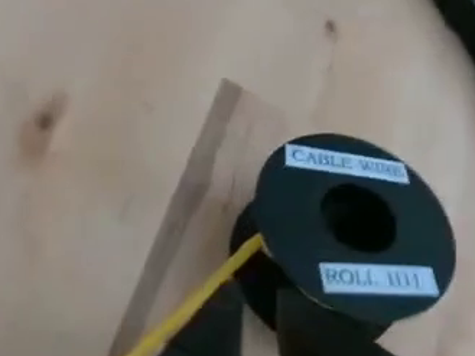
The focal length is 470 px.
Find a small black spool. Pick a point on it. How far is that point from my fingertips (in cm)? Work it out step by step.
Where the fingertips would meet: pixel (261, 304), depth ~ 10.9 cm
Small black spool: pixel (347, 215), depth ~ 15.7 cm
Forward = object depth - fingertip depth = 15.7 - 10.9 = 4.8 cm
Right of the fingertips ~ 3.3 cm
Down from the fingertips ~ -2.1 cm
Distance = sqrt(forward**2 + right**2 + down**2) = sqrt(4.8**2 + 3.3**2 + (-2.1)**2) = 6.2 cm
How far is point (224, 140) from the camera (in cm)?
18.4
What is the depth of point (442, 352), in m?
0.20
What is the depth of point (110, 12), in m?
0.18
